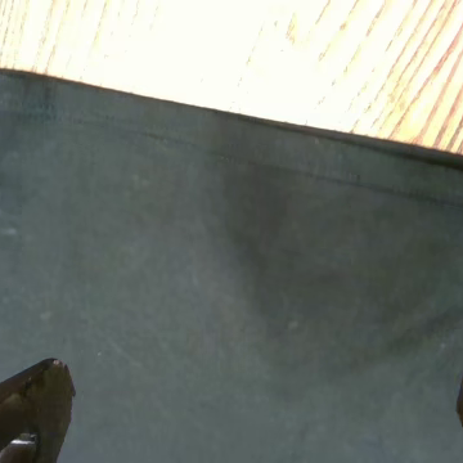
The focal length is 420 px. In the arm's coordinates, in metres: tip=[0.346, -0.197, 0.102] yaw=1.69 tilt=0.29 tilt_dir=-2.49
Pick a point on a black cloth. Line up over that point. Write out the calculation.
Black cloth: pixel (266, 274)
Spot straight below the gripper: (300, 262)
Offset right in the picture ≈ -0.017 m
Offset up in the picture ≈ -0.007 m
Picture right, in the arm's axes = (cos(yaw), sin(yaw)) = (cos(1.69), sin(1.69)) = (-0.119, 0.993)
Picture up, in the arm's axes = (-sin(yaw), cos(yaw)) = (-0.993, -0.119)
Move = offset right × picture right + offset up × picture up = -0.017 × (-0.119, 0.993) + (-0.007) × (-0.993, -0.119) = (0.009, -0.016) m
Goal = tip + move = (0.346, -0.197) + (0.009, -0.016) = (0.355, -0.213) m
Length of the move = √(0.009² + (-0.016)²) = 0.018 m
Lined up already (within 0.02 m)? 0.018 < 0.02, so yes
